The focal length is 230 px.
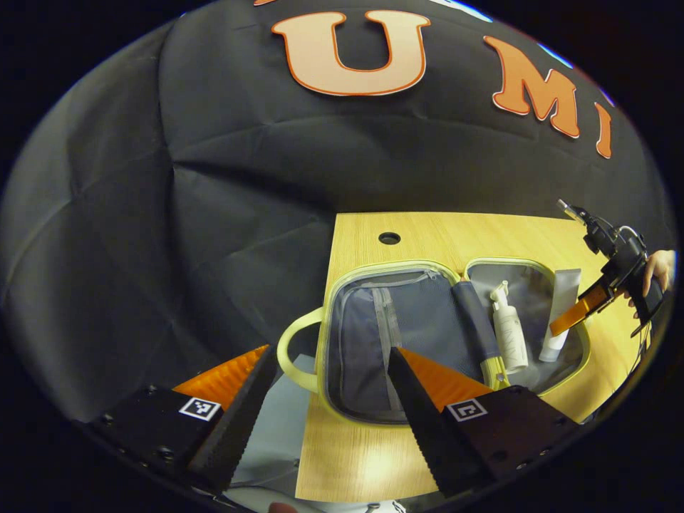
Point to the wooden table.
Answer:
(377, 456)

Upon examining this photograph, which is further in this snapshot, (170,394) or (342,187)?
(342,187)

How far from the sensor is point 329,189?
610mm

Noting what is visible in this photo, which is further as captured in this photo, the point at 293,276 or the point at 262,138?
the point at 293,276

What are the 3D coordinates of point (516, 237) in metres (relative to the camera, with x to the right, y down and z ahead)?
(0.558, -0.072, 0.572)

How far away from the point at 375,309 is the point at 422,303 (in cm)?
8.4

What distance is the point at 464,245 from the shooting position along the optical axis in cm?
56.6

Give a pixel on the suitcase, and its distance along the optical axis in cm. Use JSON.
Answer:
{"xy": [322, 355], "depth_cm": 27.4}

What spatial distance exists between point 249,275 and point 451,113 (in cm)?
79.0

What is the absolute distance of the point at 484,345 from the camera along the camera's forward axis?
0.846 feet

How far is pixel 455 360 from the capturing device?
27.0 centimetres

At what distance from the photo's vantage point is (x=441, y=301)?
0.364 meters

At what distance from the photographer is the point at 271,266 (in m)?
0.716

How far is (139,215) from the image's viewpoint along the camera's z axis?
15.60 inches

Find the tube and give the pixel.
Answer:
(566,291)

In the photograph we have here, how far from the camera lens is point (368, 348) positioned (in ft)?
1.011

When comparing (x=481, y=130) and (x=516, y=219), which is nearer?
(x=481, y=130)

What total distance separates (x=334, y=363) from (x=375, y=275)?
0.200 metres

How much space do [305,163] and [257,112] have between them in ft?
0.642

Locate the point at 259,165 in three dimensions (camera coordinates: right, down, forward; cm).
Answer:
(-20.8, -26.6, 51.5)
